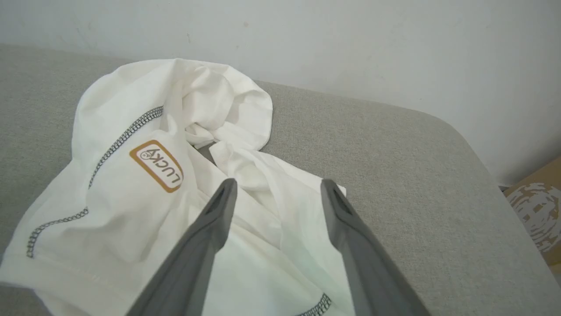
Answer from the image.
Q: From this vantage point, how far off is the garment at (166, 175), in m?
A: about 0.147 m
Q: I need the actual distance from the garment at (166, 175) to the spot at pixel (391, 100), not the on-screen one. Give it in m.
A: about 0.522 m
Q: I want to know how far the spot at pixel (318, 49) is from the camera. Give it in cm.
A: about 44.5 cm
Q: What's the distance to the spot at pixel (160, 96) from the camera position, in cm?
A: about 18.6 cm
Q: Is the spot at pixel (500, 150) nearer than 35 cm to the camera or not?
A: no
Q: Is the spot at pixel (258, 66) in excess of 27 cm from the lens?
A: yes
